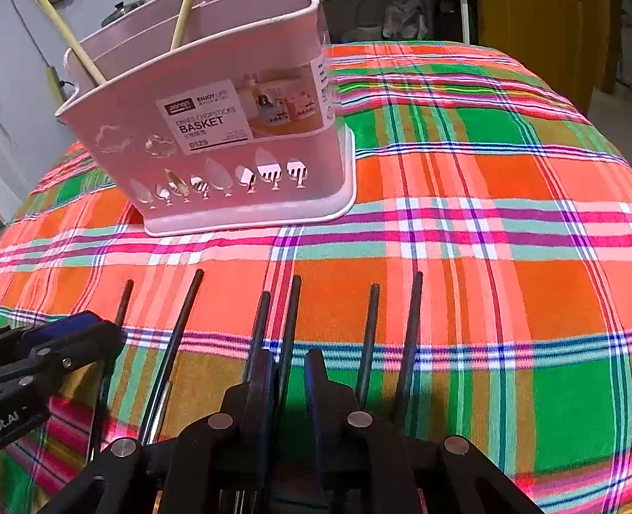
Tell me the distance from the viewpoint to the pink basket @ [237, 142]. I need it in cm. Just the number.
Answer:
13.8
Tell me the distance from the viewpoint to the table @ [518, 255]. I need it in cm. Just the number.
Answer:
13.0
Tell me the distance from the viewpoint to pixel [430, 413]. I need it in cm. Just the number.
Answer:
10.2
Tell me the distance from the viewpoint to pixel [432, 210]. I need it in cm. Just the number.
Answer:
15.8
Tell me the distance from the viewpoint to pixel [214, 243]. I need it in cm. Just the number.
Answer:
17.5
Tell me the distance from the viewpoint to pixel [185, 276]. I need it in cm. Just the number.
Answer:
16.4
